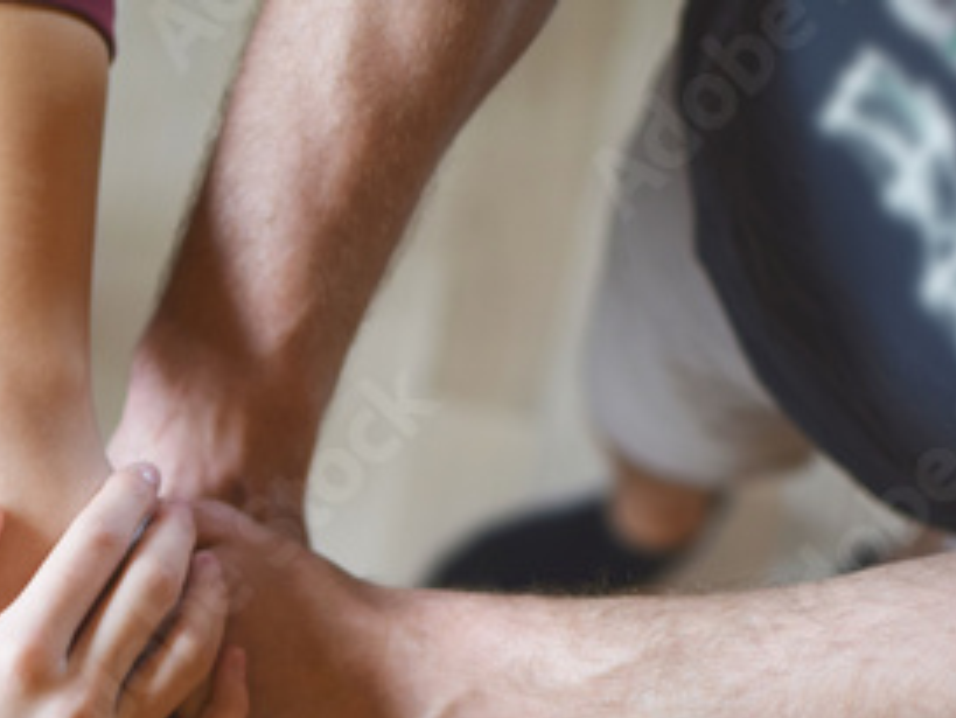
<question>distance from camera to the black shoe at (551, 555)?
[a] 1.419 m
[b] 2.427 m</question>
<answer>a</answer>
